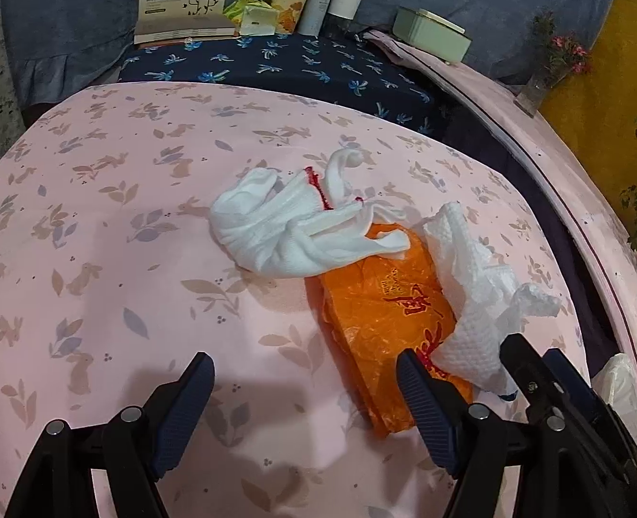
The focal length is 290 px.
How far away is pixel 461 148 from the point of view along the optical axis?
65.4 cm

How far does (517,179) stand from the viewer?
20.94 inches

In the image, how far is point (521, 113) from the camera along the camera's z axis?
666mm

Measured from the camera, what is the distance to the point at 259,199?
0.563 ft

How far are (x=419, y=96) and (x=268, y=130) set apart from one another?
0.478 m

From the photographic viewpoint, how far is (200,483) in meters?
0.095

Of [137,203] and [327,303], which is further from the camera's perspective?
[137,203]

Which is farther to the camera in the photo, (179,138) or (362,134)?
(362,134)

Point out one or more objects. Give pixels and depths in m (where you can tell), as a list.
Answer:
- orange wrapper [379, 318]: 0.141 m
- crumpled white paper towel [470, 298]
- pink rabbit-print tablecloth [88, 260]: 0.137 m

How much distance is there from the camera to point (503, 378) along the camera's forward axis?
0.401 ft

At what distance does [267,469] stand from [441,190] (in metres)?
0.274

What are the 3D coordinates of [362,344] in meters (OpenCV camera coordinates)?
(0.020, 0.039, 0.130)

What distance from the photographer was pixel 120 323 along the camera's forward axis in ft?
0.405

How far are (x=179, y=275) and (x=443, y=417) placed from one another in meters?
0.141

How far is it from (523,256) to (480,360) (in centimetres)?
20.0

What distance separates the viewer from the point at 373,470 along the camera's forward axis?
119mm

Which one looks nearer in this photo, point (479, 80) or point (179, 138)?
point (179, 138)

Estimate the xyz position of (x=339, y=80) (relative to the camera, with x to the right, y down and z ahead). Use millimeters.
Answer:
(41, -319, 456)
